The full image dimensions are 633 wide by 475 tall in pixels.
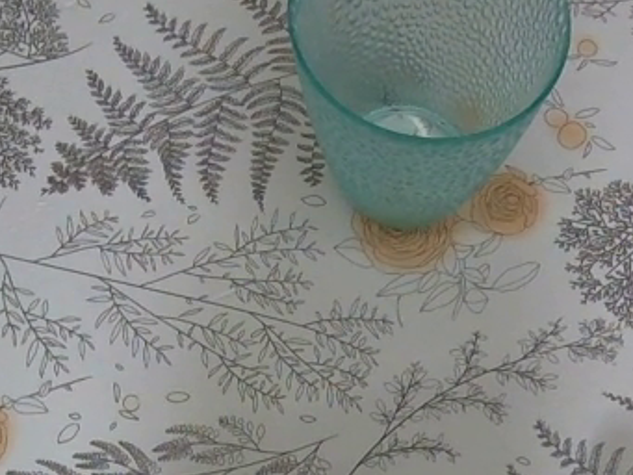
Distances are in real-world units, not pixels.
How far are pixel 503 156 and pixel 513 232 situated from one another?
0.070 m

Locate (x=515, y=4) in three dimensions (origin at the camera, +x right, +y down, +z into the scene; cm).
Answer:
(6.1, -7.1, 22.2)

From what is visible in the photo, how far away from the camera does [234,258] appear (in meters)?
0.282

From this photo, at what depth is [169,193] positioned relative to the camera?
0.292 m

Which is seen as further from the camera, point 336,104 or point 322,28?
point 322,28

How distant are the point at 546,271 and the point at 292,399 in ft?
0.360

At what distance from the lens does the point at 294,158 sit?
0.969 feet

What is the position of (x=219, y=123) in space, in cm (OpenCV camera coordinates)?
(-3.7, -4.5, 30.2)

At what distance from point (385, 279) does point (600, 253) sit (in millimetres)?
86

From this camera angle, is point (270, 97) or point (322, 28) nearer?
point (322, 28)

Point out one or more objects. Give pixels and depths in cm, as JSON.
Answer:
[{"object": "teal cup", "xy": [431, 51], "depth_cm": 26.7}]

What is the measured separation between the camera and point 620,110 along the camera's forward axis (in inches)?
11.71

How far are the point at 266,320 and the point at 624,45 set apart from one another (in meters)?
0.192

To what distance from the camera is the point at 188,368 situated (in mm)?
269

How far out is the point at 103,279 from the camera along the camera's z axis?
0.924 feet

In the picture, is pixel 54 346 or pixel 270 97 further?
pixel 270 97

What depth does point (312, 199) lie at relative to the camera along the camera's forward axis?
0.289 m

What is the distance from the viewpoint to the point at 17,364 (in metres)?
0.272
